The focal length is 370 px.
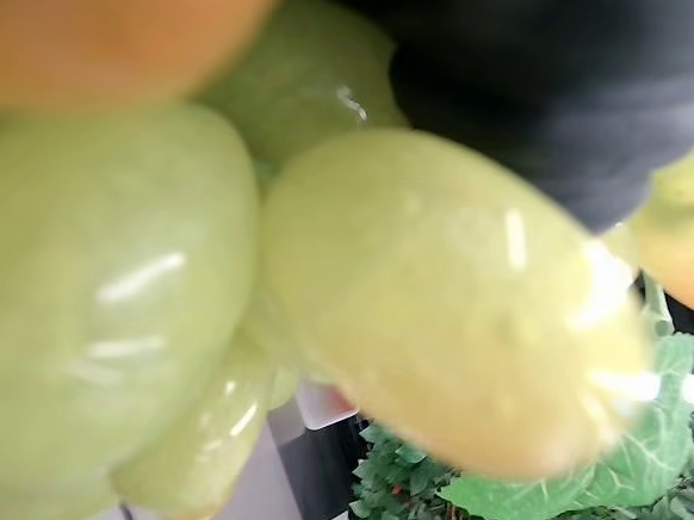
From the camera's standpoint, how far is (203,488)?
6.1cm

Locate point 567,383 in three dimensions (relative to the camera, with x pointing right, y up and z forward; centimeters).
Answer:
(3.7, -2.1, 6.1)

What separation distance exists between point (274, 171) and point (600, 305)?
2.40 inches

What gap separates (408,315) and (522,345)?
0.019 metres

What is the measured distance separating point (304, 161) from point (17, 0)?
0.122 ft

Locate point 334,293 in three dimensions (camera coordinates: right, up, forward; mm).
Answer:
(-2, -6, 60)

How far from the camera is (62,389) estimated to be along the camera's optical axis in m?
0.046

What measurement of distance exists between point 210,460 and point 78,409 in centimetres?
2.4

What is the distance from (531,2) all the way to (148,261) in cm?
5.7

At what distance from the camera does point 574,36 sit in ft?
0.153

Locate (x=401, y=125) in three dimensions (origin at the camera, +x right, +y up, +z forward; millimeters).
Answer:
(9, 22, 63)

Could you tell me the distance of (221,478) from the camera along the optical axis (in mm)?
63

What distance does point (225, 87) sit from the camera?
6.3cm

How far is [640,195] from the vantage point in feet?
0.202

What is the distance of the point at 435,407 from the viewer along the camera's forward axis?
0.060m

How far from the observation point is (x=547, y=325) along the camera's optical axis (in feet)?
0.193

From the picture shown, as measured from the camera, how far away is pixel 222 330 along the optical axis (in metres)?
0.060

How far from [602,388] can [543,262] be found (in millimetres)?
28
